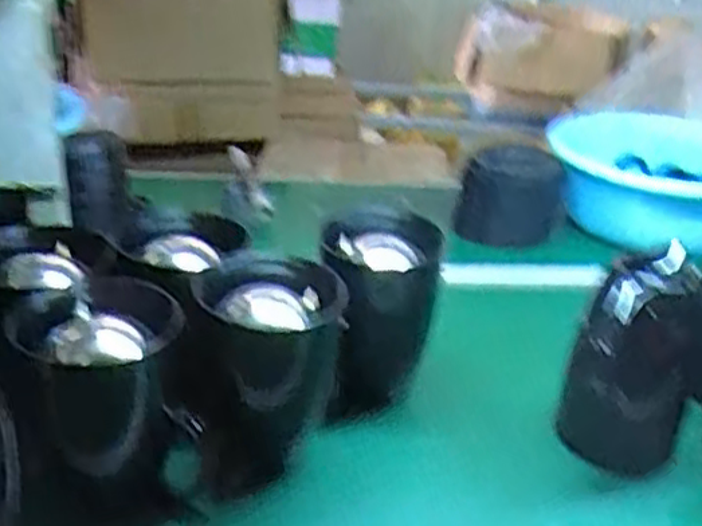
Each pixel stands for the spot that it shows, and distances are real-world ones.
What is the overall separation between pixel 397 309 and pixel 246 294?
0.22 metres

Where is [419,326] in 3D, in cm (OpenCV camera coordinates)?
(7.6, 7.1, 92.5)

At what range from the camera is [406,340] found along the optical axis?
0.93 metres

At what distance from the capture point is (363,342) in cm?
91.3

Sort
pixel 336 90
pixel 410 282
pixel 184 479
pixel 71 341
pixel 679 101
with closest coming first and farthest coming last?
1. pixel 71 341
2. pixel 184 479
3. pixel 410 282
4. pixel 679 101
5. pixel 336 90

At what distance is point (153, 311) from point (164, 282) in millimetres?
33

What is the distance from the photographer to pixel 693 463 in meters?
0.84

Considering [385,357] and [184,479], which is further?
[385,357]

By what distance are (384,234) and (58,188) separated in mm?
441

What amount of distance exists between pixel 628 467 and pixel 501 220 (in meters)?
0.61

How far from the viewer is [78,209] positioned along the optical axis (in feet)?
3.83

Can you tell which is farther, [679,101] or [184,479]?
[679,101]

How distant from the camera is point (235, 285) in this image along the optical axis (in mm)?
792

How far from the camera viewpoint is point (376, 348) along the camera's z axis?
3.024 ft

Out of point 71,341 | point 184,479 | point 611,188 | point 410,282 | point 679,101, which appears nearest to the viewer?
point 71,341

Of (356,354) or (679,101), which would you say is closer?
(356,354)

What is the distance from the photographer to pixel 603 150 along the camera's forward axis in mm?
1442

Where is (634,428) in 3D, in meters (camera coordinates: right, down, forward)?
(0.292, 0.171, 0.844)

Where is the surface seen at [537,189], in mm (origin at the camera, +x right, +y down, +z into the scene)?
(304, -119, 1343)

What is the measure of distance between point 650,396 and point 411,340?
0.26m

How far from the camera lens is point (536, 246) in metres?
1.41

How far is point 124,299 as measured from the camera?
75.0cm

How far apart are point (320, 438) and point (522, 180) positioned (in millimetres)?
659
